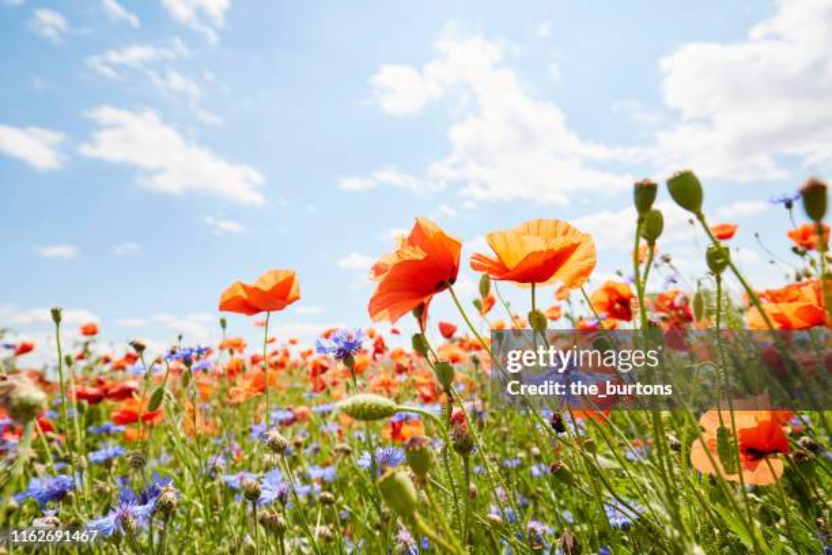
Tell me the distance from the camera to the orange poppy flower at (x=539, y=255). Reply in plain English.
30.7 centimetres.
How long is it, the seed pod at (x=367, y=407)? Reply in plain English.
My estimate is 2.1 centimetres.
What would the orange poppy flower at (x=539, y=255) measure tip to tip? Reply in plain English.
I'd guess 5.6 centimetres.
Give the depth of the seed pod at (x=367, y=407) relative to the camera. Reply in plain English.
I'd say 24.2 centimetres.
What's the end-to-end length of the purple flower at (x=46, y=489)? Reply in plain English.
I'd put the purple flower at (x=46, y=489) at 3.9 centimetres.
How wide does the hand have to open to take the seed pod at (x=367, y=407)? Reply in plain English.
My estimate is 0.9 centimetres.
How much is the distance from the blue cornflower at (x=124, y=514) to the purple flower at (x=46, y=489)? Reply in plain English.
Straight line: 11.5 centimetres.
